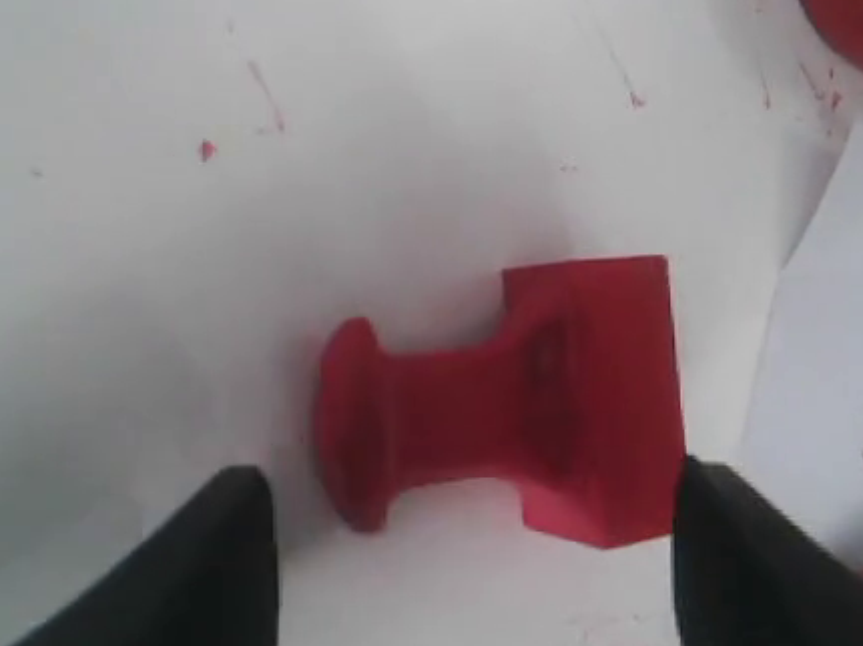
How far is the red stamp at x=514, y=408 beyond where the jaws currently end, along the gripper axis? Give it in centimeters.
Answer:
approximately 3.5 cm
